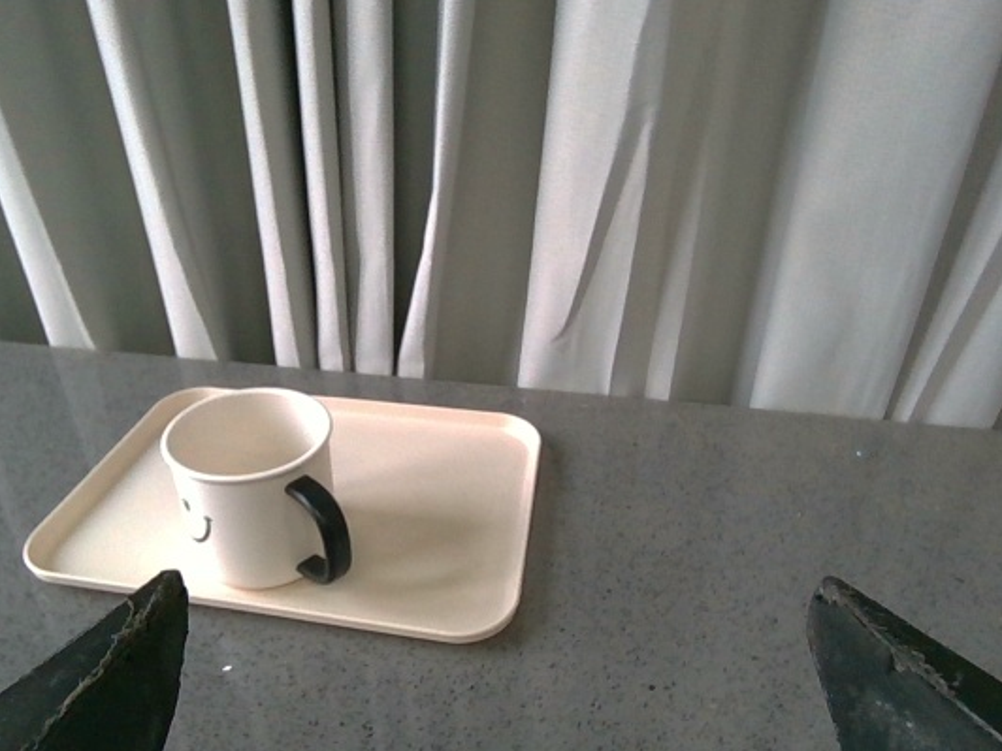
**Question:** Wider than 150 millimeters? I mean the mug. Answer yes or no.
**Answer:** no

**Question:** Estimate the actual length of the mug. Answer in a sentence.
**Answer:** At its longest, the mug measures roughly 121 millimeters.

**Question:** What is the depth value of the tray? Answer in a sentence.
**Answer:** Along the camera's viewing axis, the tray is 526 millimeters out.

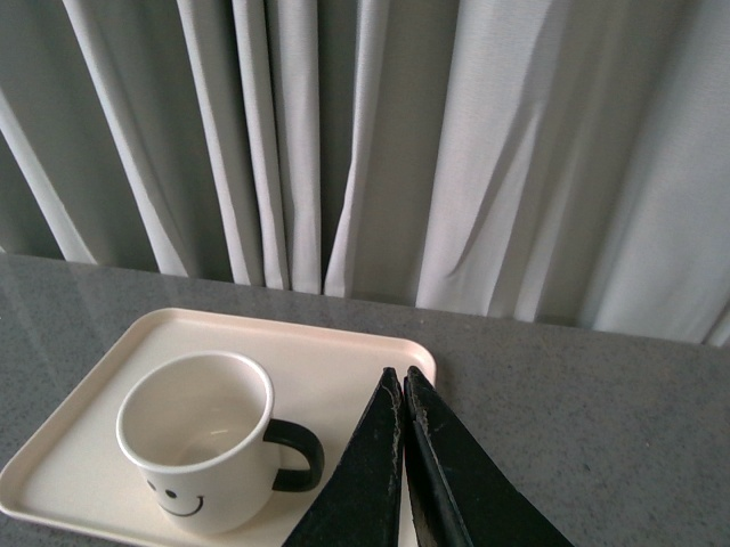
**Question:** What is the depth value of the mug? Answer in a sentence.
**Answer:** Along the camera's viewing axis, the mug is 362 millimeters out.

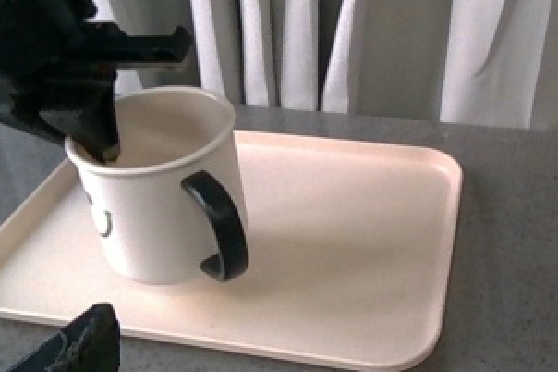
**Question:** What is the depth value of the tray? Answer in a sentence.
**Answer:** Along the camera's viewing axis, the tray is 462 millimeters out.

